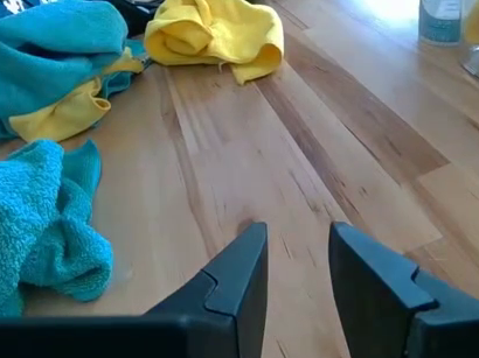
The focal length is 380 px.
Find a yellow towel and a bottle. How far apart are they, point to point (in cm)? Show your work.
Yellow towel: at (207, 28), depth ≈ 42.6 cm
Bottle: at (449, 25), depth ≈ 36.7 cm
Gap in the image plane ≈ 24.6 cm
Depth gap = 42.6 - 36.7 = 5.9 cm
Total distance = sqrt(gap in the image plane^2 + depth gap^2) = sqrt(24.6^2 + 5.9^2) = 25.3 cm
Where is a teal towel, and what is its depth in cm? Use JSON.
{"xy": [54, 43], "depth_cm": 36.3}
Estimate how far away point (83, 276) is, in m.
0.24
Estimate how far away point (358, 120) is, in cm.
32.5
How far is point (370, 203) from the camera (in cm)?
25.9
